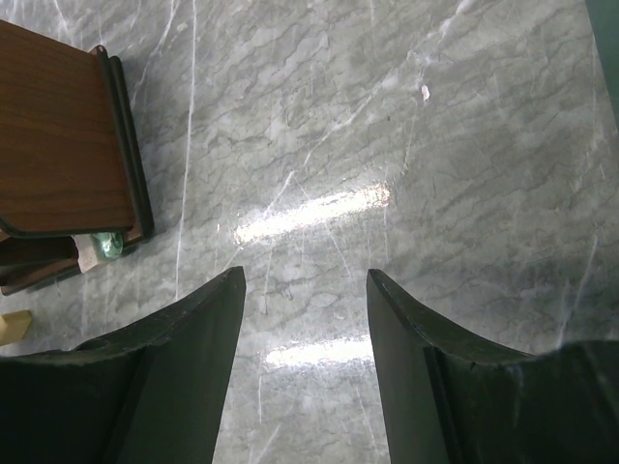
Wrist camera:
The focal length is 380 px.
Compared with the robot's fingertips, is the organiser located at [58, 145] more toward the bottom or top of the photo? The organiser located at [58, 145] is nearer the top of the photo than the robot's fingertips.
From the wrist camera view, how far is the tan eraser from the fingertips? Looks like 0.350 metres.
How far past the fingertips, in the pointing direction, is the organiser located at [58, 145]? Around 0.103 metres to go.
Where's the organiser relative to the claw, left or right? Left, I think.
